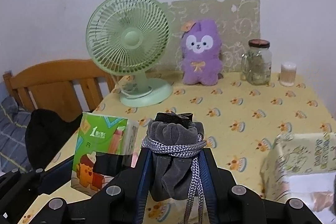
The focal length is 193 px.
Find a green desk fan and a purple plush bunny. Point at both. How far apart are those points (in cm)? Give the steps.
Green desk fan: at (130, 48), depth ~ 43.0 cm
Purple plush bunny: at (201, 57), depth ~ 59.2 cm
Difference across the image ~ 18.8 cm
Depth difference = 59.2 - 43.0 = 16.2 cm
Total distance = sqrt(difference across the image**2 + depth difference**2) = sqrt(18.8**2 + 16.2**2) = 24.8 cm
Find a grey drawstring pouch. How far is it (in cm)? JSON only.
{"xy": [174, 157], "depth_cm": 11.4}
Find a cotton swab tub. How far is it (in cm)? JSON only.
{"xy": [288, 74], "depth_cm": 54.4}
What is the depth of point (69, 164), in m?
0.14
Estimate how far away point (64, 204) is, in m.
0.06
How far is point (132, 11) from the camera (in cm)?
40.2
